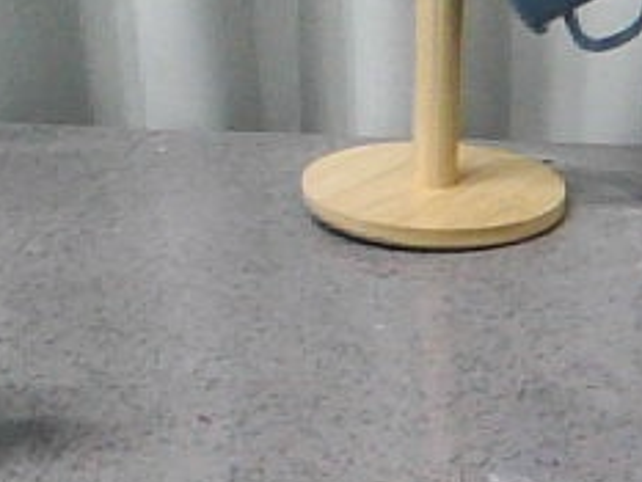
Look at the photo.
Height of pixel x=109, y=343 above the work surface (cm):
0.0
